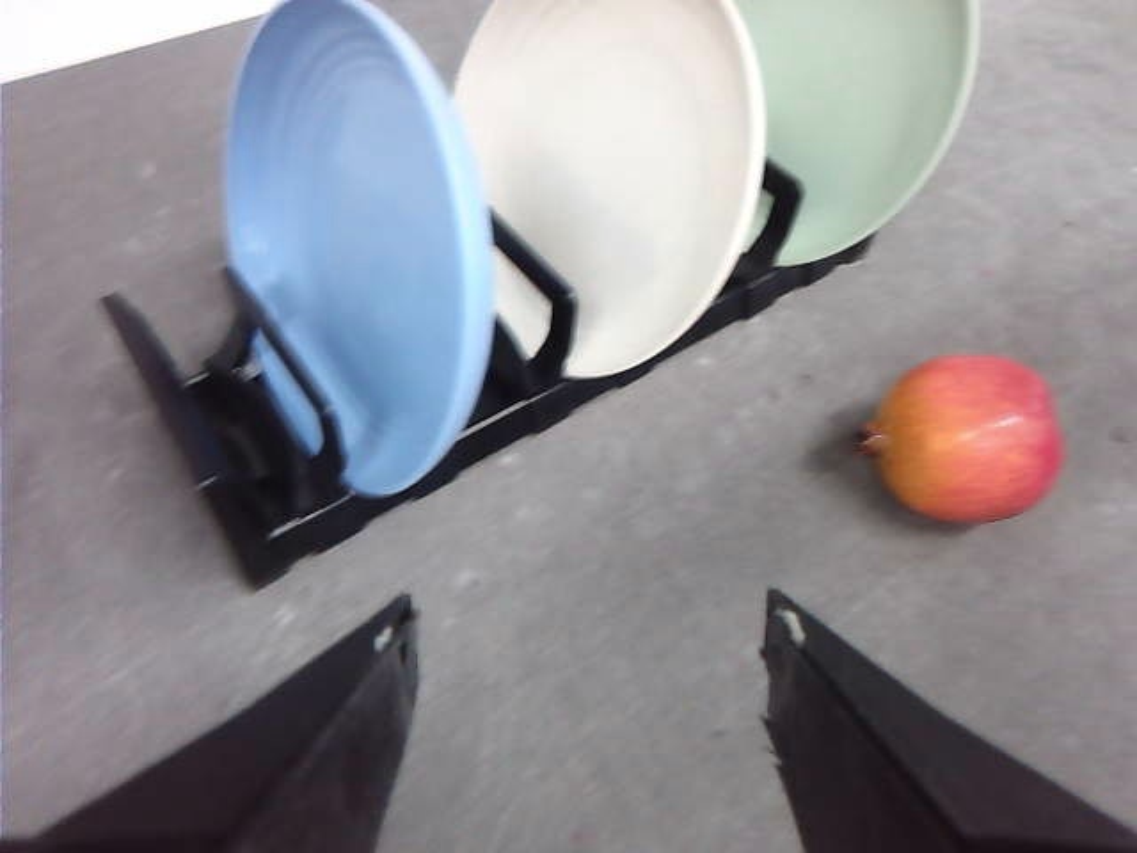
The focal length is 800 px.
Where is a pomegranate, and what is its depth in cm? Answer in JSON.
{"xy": [965, 436], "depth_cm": 35.5}
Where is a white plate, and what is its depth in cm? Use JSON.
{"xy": [613, 114], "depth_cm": 40.7}
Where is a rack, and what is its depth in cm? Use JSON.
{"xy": [281, 505], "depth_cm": 36.0}
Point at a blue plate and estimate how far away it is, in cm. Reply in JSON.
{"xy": [357, 214], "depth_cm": 36.2}
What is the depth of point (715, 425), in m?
0.435
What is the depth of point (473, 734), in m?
0.328
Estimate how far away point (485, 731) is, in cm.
32.9
